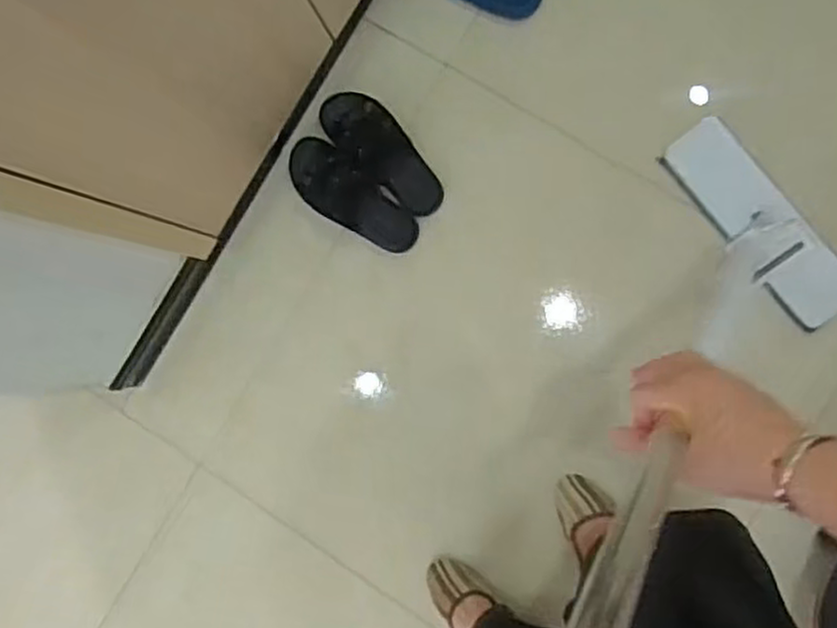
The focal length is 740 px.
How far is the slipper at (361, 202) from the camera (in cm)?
117.8
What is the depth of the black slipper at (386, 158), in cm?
117.4
